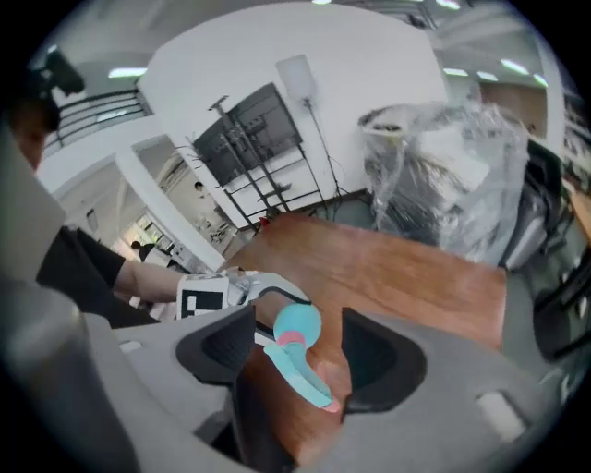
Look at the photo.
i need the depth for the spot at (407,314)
Along the camera's viewing axis, the spot at (407,314) is 23.7 cm out.
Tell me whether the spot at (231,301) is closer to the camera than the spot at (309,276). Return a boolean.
True
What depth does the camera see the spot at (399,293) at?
The range from the camera to the spot at (399,293) is 27.9 cm.
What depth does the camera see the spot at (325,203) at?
The camera is separated from the spot at (325,203) by 182.7 cm.
